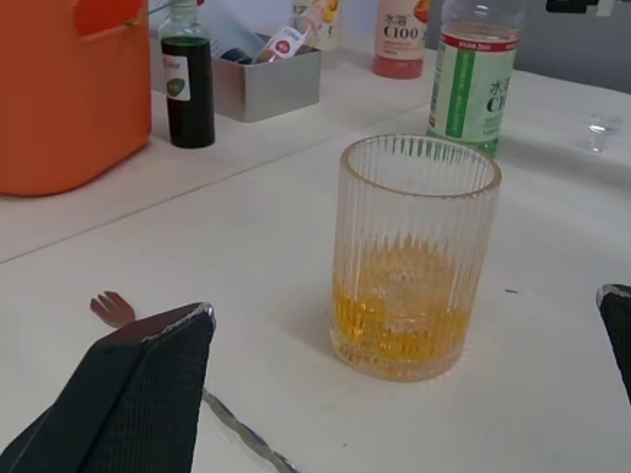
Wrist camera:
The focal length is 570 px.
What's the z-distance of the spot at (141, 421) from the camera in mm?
71
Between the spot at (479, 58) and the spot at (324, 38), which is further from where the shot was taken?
spot at (324, 38)
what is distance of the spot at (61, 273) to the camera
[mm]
325
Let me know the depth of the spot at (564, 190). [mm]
445
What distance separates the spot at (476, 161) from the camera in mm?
254
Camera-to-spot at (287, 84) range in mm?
563
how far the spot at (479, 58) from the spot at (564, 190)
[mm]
124
